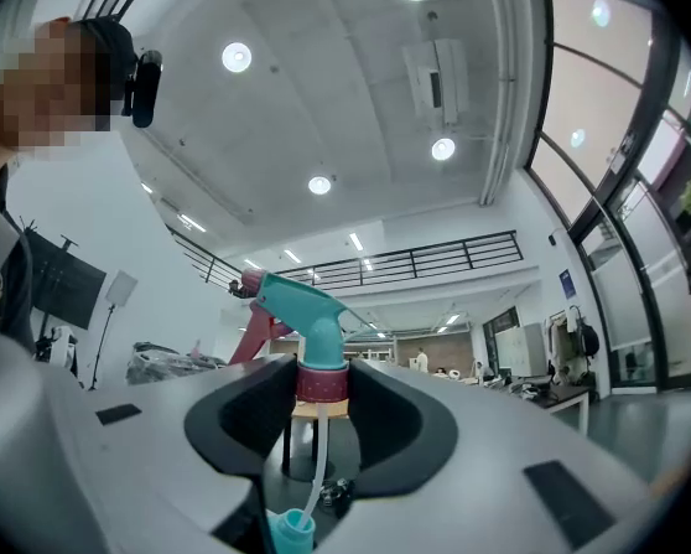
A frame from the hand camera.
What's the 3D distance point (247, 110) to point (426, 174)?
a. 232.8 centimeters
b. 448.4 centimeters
b.
